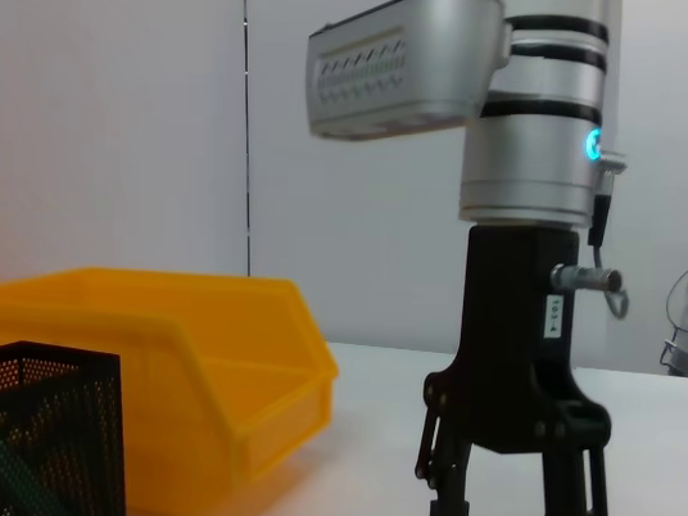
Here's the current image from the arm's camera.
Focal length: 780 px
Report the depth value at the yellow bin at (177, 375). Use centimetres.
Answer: 41.5 centimetres from the camera.
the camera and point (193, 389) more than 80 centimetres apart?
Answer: no
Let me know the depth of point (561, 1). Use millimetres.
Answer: Around 302 millimetres.
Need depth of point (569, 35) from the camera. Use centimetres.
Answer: 30.3 centimetres or so.
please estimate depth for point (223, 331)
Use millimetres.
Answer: 548 millimetres, roughly.
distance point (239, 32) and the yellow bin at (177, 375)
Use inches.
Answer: approx 22.3 inches
